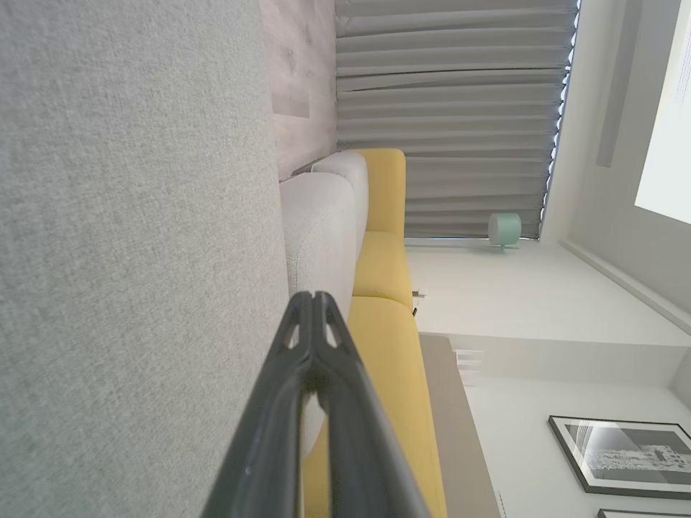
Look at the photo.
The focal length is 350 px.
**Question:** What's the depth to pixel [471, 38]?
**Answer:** approximately 321.7 cm

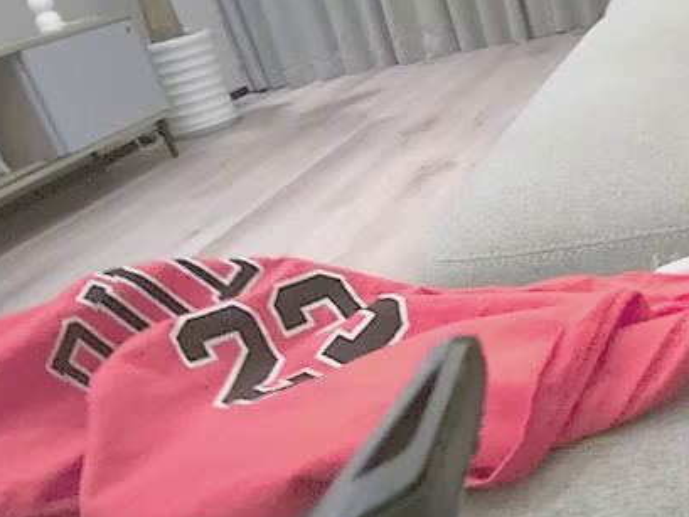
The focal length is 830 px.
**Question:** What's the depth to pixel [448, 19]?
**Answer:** approximately 378.6 cm

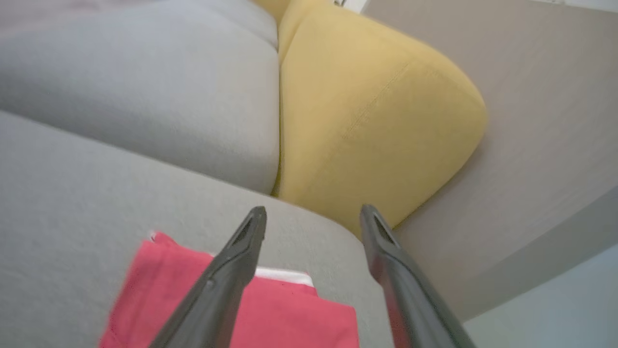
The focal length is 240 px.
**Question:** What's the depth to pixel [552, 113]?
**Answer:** approximately 39.5 cm

